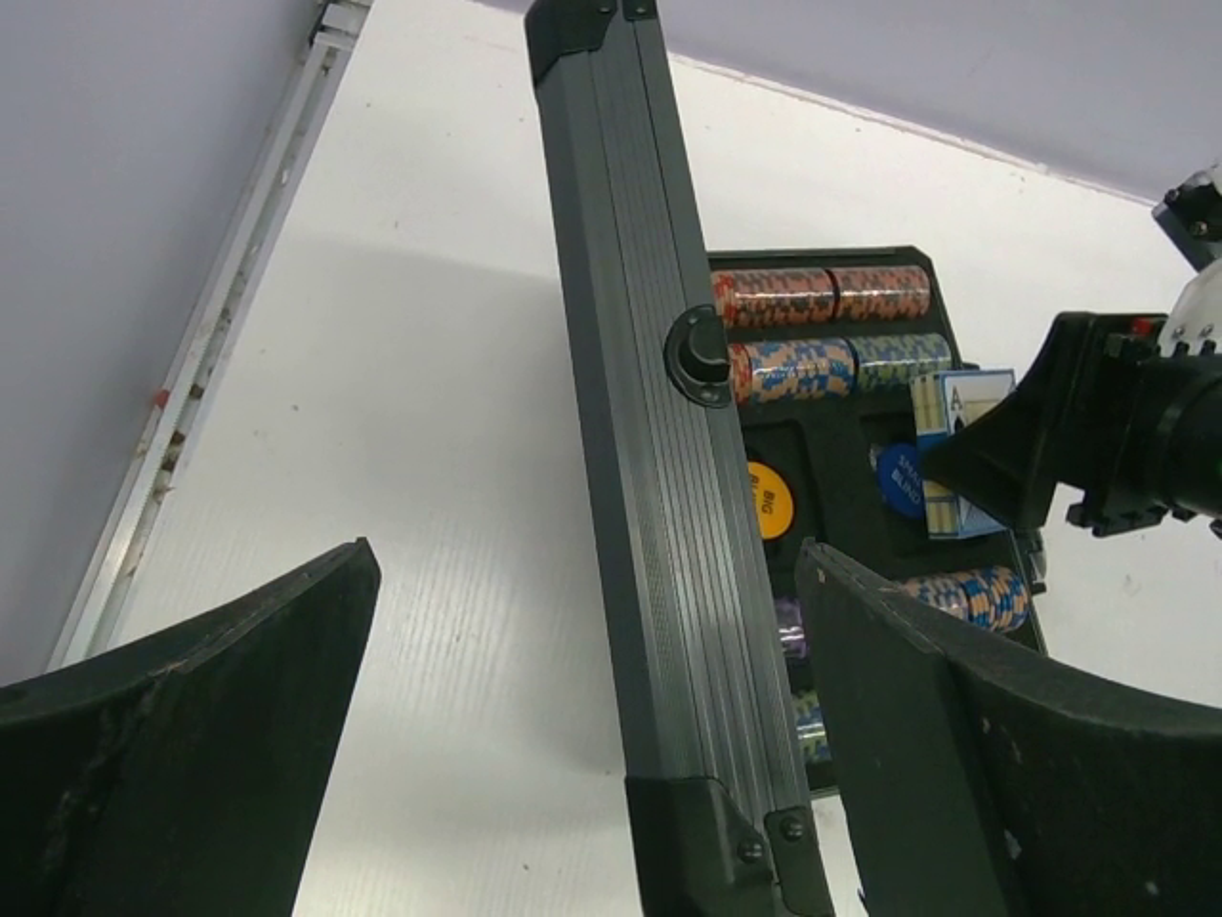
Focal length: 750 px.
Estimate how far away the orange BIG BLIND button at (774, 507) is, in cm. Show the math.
Real size ~ 4.3 cm
Opposite edges: (766, 467), (780, 535)
Size in pixels = sqrt((780 - 766)**2 + (535 - 467)**2) = 69 px
Distance from the camera = focal length * real size / size in pixels = 750 * 4.3 / 69 = 46.7 cm
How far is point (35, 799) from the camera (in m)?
0.063
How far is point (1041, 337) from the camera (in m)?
0.581
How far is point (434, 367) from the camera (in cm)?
48.6
